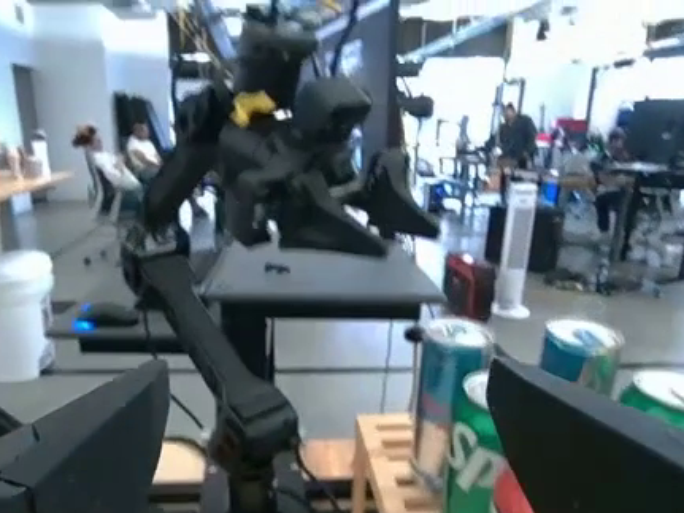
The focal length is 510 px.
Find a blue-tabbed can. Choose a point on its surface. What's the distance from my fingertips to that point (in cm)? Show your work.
Where the fingertips would meet: at (335, 376), depth ≈ 10.9 cm
Blue-tabbed can: at (457, 343), depth ≈ 36.7 cm
Forward = object depth − fingertip depth = 36.7 − 10.9 = 25.8 cm
Right of the fingertips ≈ 11.3 cm
Down from the fingertips ≈ 2.1 cm
Straight-line distance = √(forward² + right² + down²) = √(25.8² + 11.3² + 2.1²) = 28.2 cm
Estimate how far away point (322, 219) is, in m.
0.373
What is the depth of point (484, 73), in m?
4.646
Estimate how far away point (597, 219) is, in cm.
451.9
